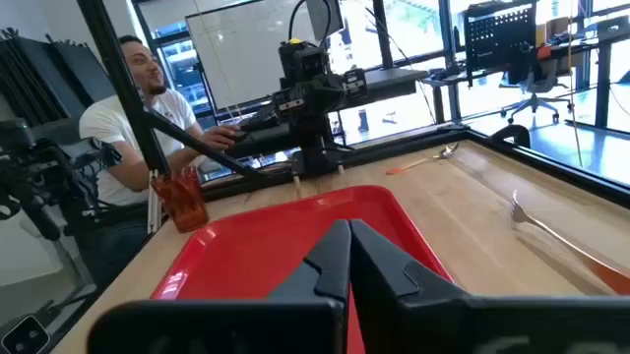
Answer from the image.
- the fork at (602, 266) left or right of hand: Right
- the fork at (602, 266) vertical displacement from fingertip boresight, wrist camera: Down 5.1 in
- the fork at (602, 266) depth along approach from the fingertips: 6.1 in
